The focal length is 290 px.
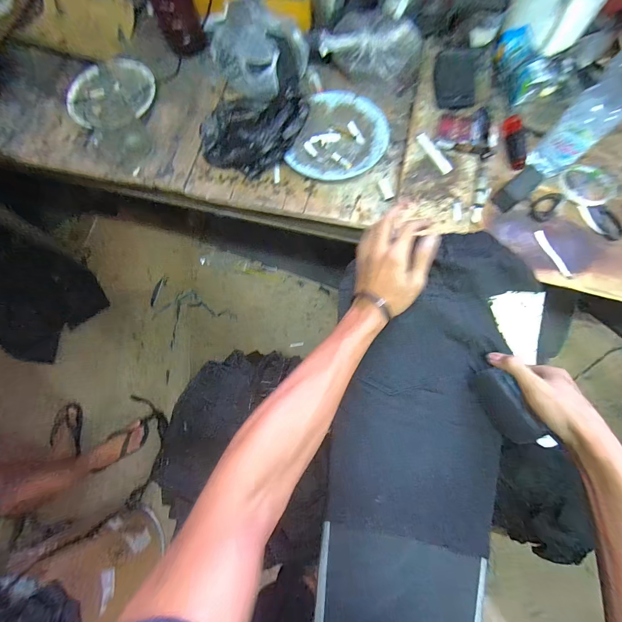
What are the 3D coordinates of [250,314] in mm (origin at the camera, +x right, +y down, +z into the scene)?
(-271, 14, 1298)

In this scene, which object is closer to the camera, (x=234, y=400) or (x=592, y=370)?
(x=234, y=400)

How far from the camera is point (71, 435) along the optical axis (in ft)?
3.776

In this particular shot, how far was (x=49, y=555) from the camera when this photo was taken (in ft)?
2.489

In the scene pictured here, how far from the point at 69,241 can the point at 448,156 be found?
1.535 metres

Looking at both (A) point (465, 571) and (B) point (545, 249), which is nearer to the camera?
(A) point (465, 571)

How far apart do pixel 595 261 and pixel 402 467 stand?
45.3cm

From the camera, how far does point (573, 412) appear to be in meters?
0.307

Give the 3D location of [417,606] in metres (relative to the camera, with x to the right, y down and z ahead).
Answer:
(0.127, 0.352, 0.346)

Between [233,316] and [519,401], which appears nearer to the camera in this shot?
[519,401]

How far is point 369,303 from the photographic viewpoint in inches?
14.72

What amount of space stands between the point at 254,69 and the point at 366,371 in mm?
575

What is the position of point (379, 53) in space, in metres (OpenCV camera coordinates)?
(0.121, -0.453, 0.511)

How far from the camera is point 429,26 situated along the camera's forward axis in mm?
564

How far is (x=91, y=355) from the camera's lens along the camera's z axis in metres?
1.257

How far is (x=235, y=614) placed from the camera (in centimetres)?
17.5

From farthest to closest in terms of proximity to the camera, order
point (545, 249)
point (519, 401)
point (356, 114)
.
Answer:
point (356, 114) → point (545, 249) → point (519, 401)

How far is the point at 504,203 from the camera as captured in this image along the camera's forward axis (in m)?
0.491

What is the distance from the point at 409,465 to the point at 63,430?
52.34 inches

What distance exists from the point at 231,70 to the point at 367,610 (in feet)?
3.001

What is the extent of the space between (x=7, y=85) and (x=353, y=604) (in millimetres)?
1058

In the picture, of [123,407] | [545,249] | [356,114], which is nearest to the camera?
[545,249]

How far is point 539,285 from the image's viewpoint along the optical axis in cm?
45.3
